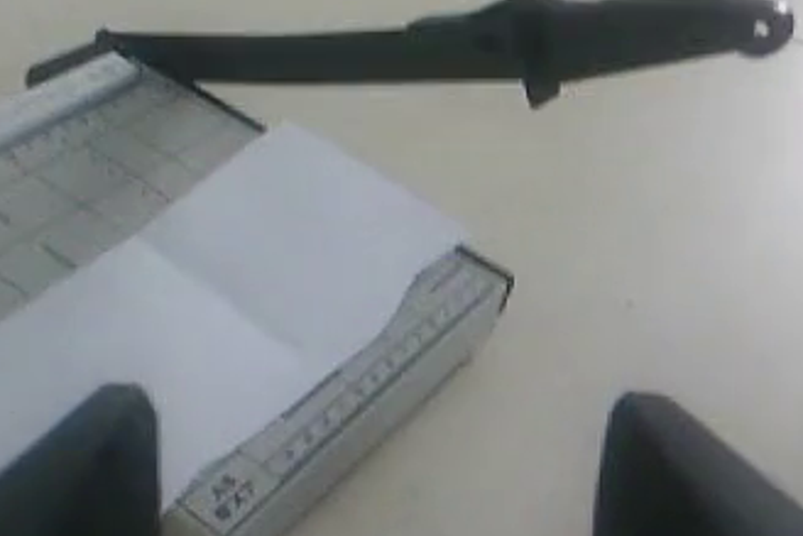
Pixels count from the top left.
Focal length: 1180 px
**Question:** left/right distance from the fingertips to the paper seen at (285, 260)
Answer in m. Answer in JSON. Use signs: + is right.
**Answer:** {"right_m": -0.035}

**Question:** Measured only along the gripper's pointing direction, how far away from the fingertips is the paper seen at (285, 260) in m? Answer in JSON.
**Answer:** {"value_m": 0.338}

